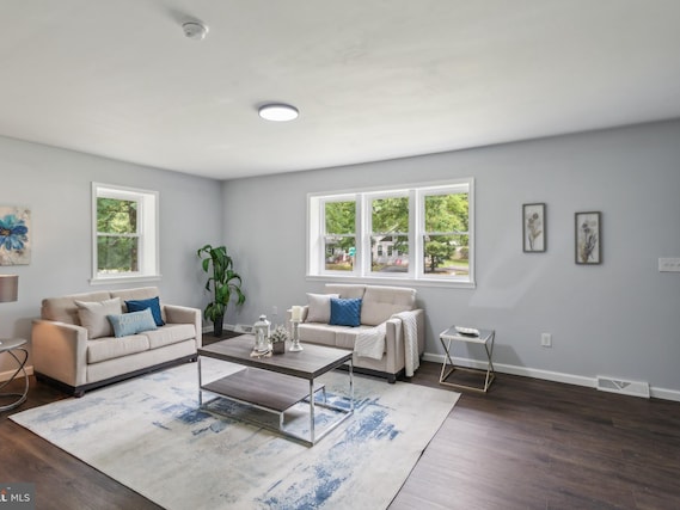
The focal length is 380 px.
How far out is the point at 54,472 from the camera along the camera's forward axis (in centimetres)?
230

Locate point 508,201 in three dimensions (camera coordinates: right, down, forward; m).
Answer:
(1.84, -0.59, 4.18)

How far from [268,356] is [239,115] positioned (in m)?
2.08

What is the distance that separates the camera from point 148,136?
387cm

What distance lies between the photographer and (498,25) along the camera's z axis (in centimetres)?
200

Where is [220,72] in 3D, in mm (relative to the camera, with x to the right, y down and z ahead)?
(-794, -1212, 2506)

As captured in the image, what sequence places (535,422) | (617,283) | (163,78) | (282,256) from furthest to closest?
(282,256) → (617,283) → (535,422) → (163,78)

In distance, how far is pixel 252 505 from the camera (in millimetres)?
2030

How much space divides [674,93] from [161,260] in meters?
5.82

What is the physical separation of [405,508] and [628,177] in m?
3.54

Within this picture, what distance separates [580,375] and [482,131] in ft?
8.59

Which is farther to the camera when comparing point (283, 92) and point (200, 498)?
point (283, 92)

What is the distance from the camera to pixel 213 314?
574 centimetres

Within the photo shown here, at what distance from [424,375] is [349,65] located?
124 inches

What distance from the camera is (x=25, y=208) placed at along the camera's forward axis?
400cm

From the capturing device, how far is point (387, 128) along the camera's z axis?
3658mm

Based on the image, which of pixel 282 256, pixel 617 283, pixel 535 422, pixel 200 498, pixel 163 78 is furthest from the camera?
pixel 282 256

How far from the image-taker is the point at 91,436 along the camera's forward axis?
273 centimetres

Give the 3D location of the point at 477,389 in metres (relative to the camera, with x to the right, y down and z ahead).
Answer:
(1.32, 1.30, 3.69)

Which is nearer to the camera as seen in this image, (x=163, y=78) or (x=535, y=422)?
(x=163, y=78)

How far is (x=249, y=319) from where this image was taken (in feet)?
19.8

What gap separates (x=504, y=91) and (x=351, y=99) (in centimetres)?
114

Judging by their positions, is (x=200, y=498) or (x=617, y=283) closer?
(x=200, y=498)
